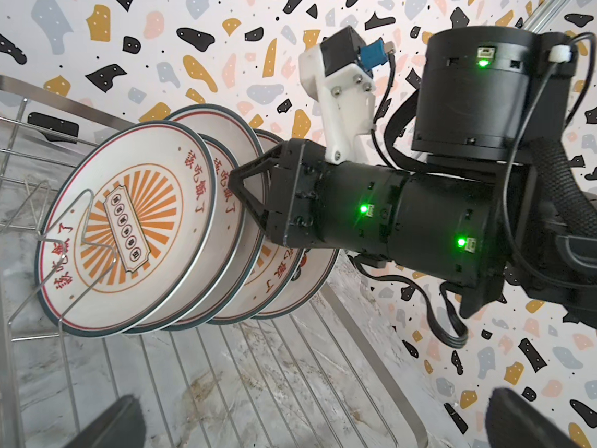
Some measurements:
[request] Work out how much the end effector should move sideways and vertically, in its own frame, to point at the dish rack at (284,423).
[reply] left 3.0 cm, then down 27.3 cm
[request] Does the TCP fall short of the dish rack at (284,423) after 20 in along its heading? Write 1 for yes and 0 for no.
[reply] 0
